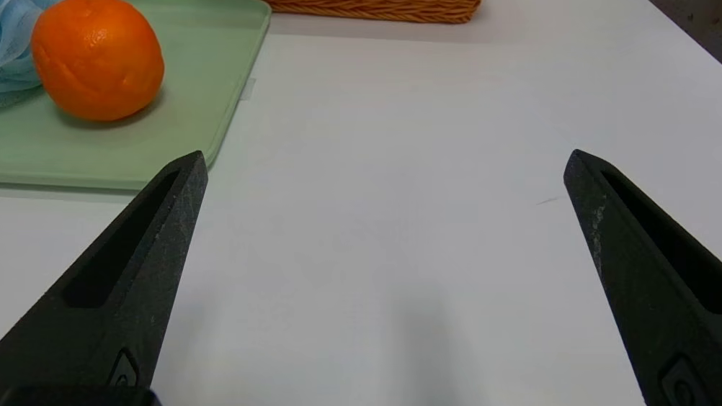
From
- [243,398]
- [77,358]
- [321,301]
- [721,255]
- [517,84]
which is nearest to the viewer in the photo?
[77,358]

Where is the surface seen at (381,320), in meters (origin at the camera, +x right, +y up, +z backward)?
(0.009, -0.053, -0.214)

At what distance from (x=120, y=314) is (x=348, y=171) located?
219 millimetres

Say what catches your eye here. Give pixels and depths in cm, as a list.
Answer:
- round orange fruit [97,57]: 25.8 cm

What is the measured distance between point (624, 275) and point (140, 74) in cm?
28.0

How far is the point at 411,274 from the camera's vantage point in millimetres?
233

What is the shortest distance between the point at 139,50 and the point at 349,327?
0.208m

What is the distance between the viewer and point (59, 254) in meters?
0.229

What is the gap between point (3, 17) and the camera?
26.6 centimetres

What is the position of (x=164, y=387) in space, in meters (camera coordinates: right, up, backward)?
(-0.079, -0.074, -0.186)

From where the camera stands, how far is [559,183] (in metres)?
0.288

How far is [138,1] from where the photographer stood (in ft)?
1.445

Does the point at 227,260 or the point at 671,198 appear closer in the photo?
the point at 227,260

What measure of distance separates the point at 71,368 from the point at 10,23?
29.9 centimetres

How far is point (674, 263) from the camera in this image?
3.48 inches

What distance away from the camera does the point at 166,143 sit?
29.3 centimetres

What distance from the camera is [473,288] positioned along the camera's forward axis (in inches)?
9.04

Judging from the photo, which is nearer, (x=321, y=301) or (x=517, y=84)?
(x=321, y=301)
